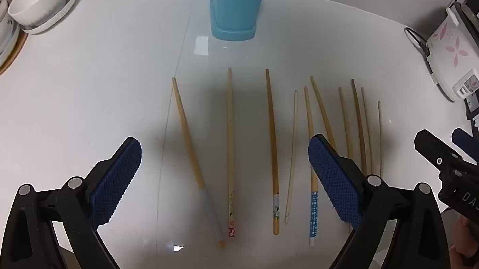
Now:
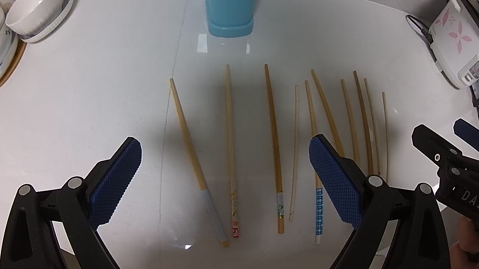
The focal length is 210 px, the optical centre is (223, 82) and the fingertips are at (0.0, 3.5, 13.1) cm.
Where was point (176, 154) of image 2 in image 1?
[176, 154]
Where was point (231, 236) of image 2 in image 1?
[227, 235]
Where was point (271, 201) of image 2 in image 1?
[267, 202]
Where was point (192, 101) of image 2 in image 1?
[193, 102]
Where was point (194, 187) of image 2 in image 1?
[192, 187]
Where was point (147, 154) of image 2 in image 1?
[147, 154]
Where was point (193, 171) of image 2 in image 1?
[192, 171]
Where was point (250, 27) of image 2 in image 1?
[253, 32]
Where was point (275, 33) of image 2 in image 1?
[277, 39]
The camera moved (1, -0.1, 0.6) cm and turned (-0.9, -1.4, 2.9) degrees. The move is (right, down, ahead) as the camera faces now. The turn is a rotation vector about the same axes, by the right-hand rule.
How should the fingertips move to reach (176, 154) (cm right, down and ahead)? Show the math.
Match in image 1: (176, 154)
Lens distortion: small
With the camera's turn undone = (176, 154) rotated by (0.9, 1.4, -2.9) degrees = (185, 152)
Parallax in x = 185 - 176 = 9 px, too small to triangulate
Depth by eye ≈ 24.6 cm
Right of the camera ≈ -5.9 cm
Down from the camera ≈ 9.0 cm
Offset = (right, down, depth) - fingertips = (-5.9, 9.0, 24.6) - (0.0, 3.5, 13.1) = (-5.9, 5.5, 11.5) cm
If I closed now, would that point be between the fingertips? no
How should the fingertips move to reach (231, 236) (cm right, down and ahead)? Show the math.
Match in image 1: (227, 235)
Lens distortion: too large to triangulate
Depth by eye ≈ 19.7 cm
Right of the camera ≈ 0.9 cm
Down from the camera ≈ 18.0 cm
Offset = (right, down, depth) - fingertips = (0.9, 18.0, 19.7) - (0.0, 3.5, 13.1) = (0.9, 14.5, 6.6) cm
If I closed now, would that point be between the fingertips? no
